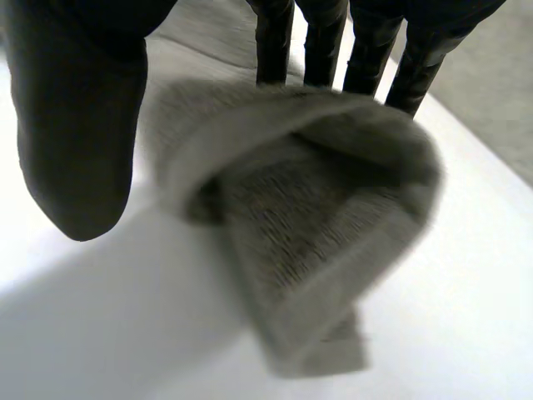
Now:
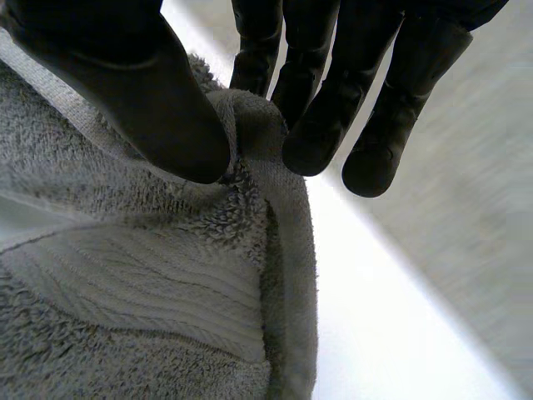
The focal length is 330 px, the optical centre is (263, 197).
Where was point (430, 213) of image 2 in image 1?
[465, 82]
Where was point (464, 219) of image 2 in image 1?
[501, 81]
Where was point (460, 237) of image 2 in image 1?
[497, 101]
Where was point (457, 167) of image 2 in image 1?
[497, 23]
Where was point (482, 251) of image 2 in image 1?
[520, 112]
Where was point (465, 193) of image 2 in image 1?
[504, 52]
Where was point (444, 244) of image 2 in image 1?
[478, 112]
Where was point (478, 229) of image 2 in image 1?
[517, 89]
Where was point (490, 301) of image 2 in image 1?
[526, 162]
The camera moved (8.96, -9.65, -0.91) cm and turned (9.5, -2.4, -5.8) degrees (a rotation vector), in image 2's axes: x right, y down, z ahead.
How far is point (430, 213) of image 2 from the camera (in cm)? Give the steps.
Match in image 1: (465, 82)
Lens distortion: small
Corrected for the turn = (465, 82) rotated by (-9.5, 2.4, 5.8) degrees = (484, 159)
Shift in x = 484 - 430 = 54 px
Pixels from centre = 484 - 263 = 221 px
Depth = (focal length · move right - pixels from centre · move ahead) / shift = (330 · 8.96 - 221 · (-0.91)) / 54 = (2956.8 - (-201.11)) / 54 = 3157.91 / 54 = 58.5 cm
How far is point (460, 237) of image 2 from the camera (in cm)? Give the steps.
Match in image 1: (497, 101)
Lens distortion: small
Corrected for the turn = (497, 101) rotated by (-9.5, 2.4, 5.8) degrees = (517, 181)
Shift in x = 517 - 460 = 57 px
Pixels from centre = 517 - 263 = 254 px
Depth = (focal length · move right - pixels from centre · move ahead) / shift = (330 · 8.96 - 254 · (-0.91)) / 57 = (2956.8 - (-231.14)) / 57 = 3187.94 / 57 = 55.9 cm
